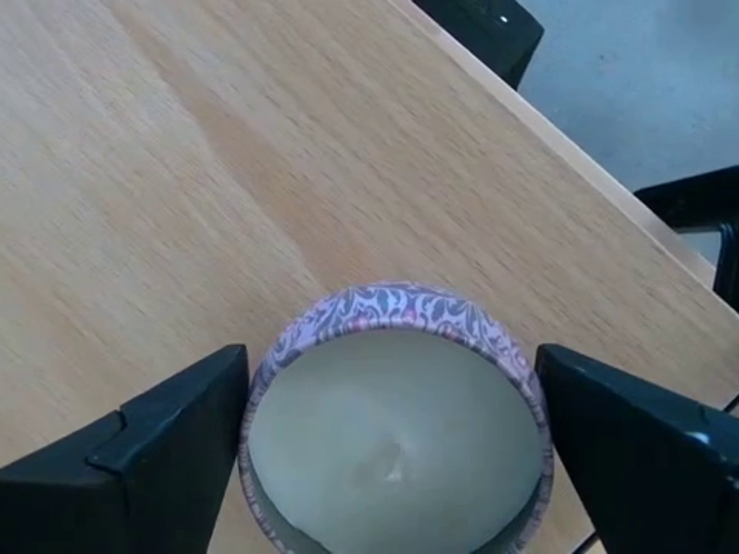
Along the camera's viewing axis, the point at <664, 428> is 7.0 cm out.
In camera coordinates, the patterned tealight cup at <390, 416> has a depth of 9.5 cm.
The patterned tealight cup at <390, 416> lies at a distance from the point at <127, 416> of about 4.6 cm.
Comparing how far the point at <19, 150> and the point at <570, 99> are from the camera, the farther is the point at <570, 99>.
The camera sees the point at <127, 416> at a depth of 7.1 cm.
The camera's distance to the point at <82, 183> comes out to 13.2 cm.
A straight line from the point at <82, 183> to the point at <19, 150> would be 2.1 cm long.
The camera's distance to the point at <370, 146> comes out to 12.8 cm.
